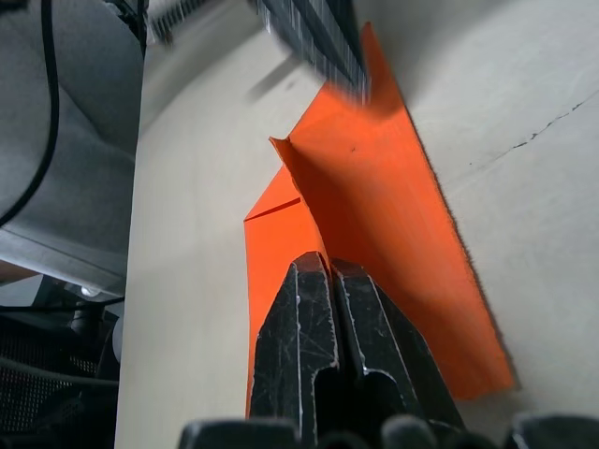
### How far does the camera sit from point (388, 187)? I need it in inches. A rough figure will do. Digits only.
4

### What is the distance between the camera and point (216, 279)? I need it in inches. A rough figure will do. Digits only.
5

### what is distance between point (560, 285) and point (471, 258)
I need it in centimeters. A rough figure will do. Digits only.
2

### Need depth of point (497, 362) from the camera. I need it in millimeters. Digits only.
80

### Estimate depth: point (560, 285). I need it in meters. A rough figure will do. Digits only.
0.08

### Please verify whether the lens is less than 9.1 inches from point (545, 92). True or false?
True.

